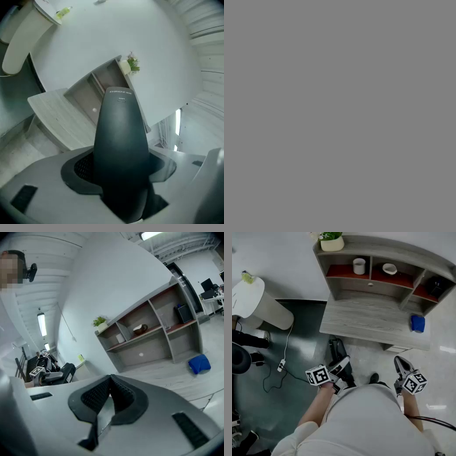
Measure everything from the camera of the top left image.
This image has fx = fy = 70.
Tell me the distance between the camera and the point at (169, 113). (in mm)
795 millimeters.
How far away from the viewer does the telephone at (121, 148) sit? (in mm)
78 millimeters.
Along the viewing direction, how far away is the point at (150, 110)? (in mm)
772 millimeters.
